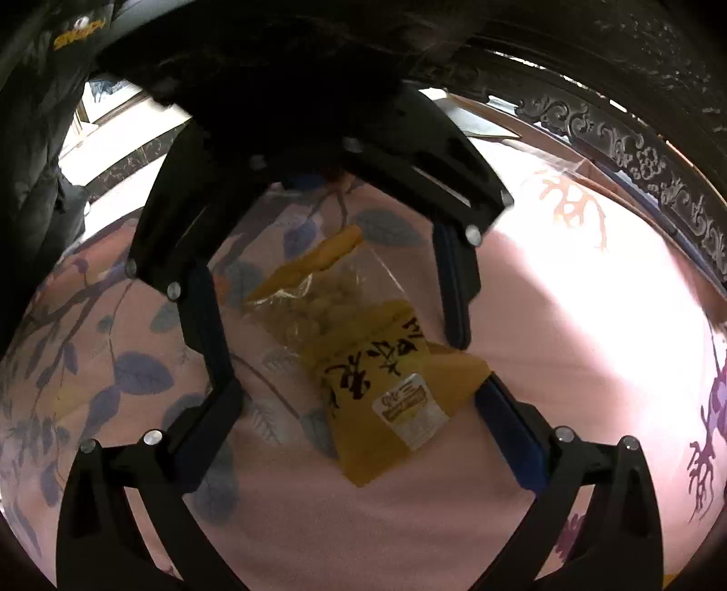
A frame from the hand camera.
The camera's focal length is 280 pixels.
The spot at [597, 297] lies at roughly 13.3 cm from the camera.
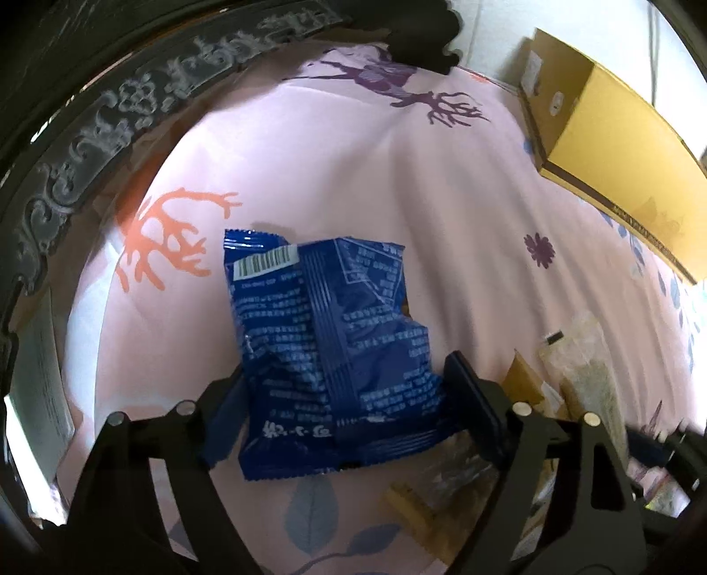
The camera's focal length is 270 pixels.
The spot at [221, 296] lies at roughly 12.7 cm from the camera.
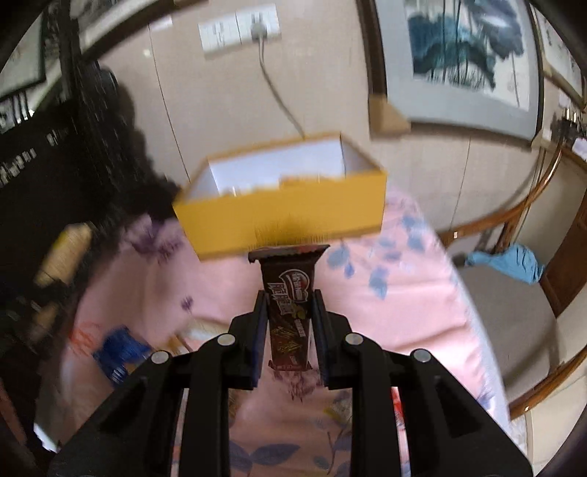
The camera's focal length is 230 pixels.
The spot at [214, 99] lies at roughly 40.5 cm from the camera.
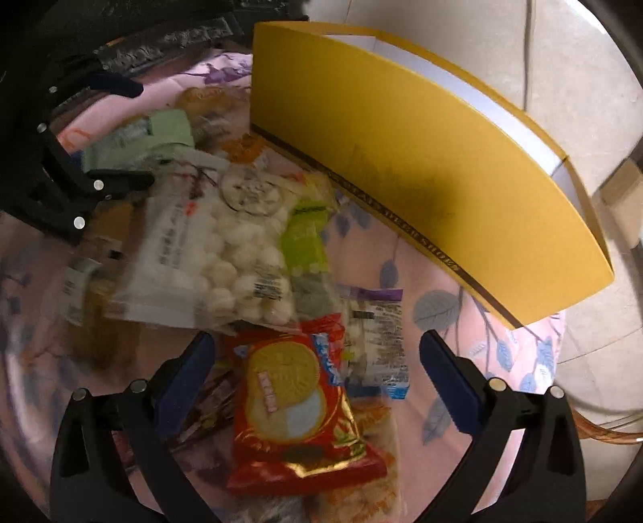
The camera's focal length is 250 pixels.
The spot at [162, 344] lies at roughly 11.6 cm from the camera.
